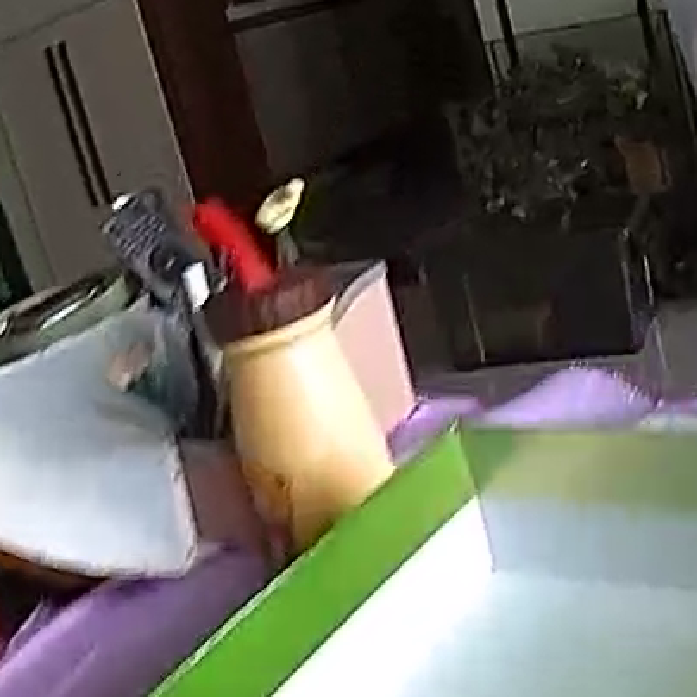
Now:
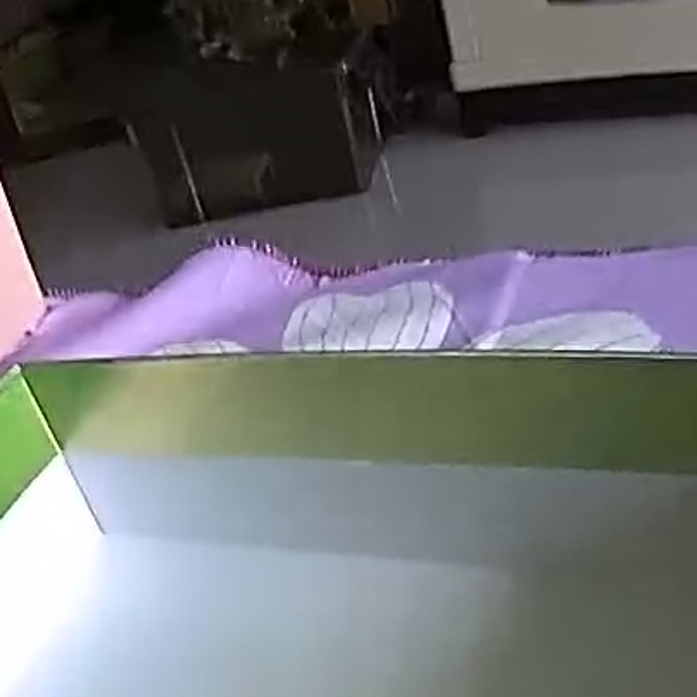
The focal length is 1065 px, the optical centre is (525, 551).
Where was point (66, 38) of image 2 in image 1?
[349, 181]
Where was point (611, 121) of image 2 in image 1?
out of view
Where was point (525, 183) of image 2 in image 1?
out of view
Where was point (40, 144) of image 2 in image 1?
hidden
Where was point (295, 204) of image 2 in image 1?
[572, 358]
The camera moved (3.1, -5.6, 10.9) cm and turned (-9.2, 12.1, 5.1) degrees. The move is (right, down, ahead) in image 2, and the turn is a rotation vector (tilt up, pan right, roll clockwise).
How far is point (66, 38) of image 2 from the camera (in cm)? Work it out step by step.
Same point in image 1: (349, 181)
Lens distortion: too large to triangulate
Estimated depth ≈ 278.9 cm
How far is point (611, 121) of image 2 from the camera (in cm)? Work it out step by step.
Same point in image 1: out of view, so can't triangulate
Estimated depth ≈ 172.8 cm
